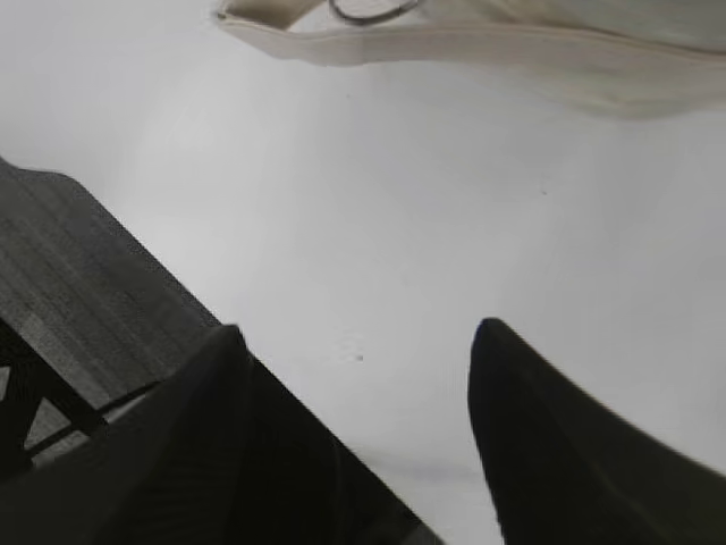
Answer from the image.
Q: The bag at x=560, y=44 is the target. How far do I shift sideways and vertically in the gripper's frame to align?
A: right: 78 millimeters, then up: 57 millimeters
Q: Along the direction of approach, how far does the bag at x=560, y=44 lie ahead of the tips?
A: around 122 millimeters
